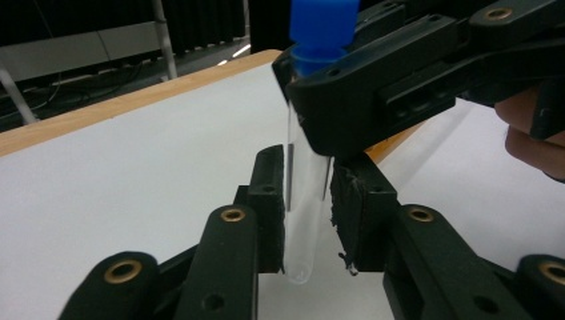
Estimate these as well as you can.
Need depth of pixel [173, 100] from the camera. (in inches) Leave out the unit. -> 16
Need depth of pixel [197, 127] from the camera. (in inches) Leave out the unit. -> 14
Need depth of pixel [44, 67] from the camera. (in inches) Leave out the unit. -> 53
